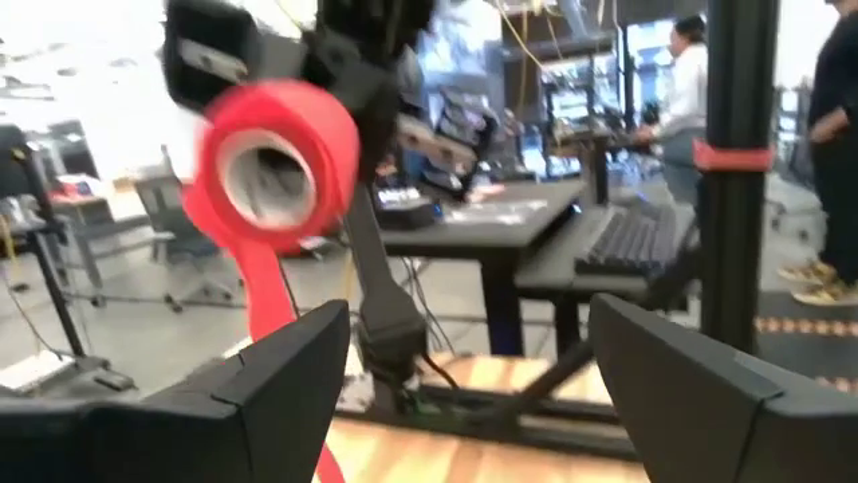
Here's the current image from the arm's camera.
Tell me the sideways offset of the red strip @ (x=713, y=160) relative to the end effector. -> 0.212 meters right.
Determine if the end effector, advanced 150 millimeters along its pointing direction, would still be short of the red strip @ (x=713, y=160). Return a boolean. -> True
